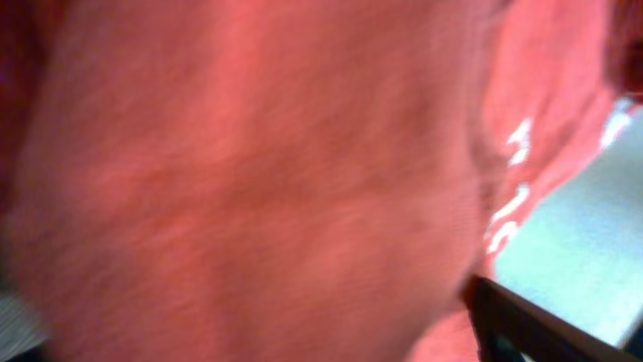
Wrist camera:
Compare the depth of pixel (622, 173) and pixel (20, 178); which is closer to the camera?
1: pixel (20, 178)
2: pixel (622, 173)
1: pixel (20, 178)
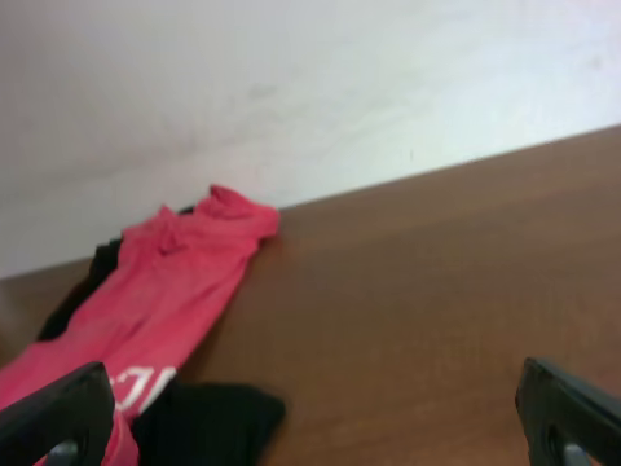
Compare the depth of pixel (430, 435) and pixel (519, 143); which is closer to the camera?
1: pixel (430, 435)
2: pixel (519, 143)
1: pixel (430, 435)
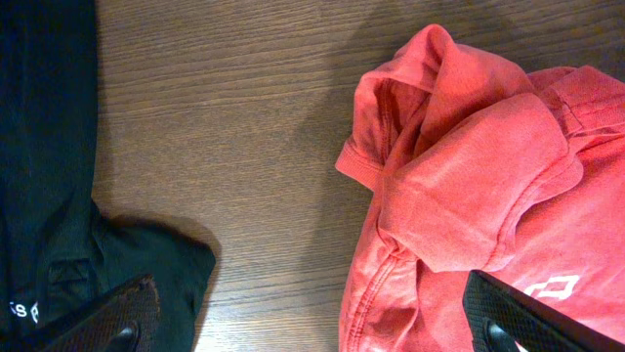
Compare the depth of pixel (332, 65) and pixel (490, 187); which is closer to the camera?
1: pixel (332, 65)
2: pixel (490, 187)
2: pixel (490, 187)
